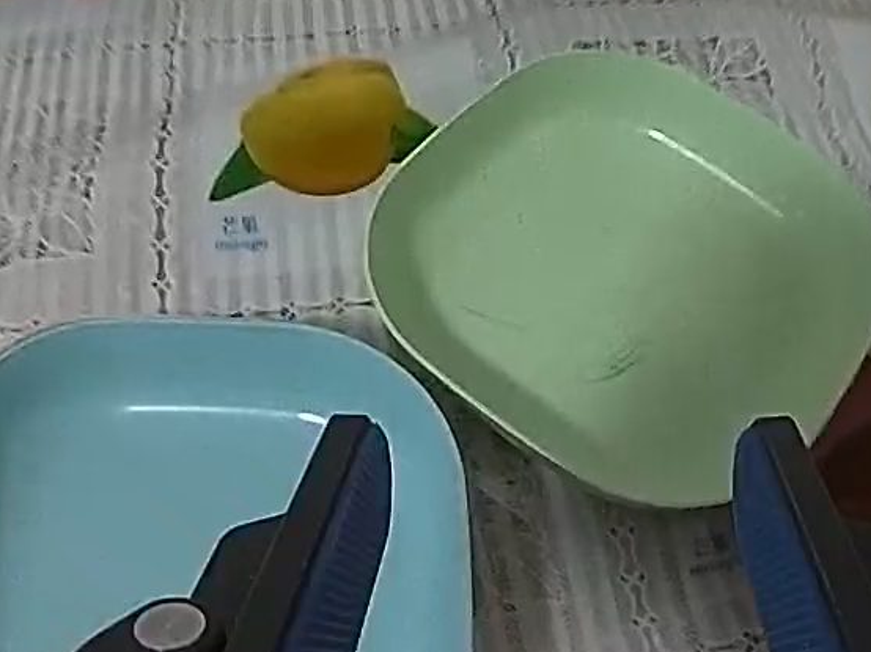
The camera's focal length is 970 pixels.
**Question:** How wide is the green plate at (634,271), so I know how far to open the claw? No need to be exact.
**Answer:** 6 inches.

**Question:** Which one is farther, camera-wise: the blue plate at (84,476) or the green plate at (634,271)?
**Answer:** The green plate.

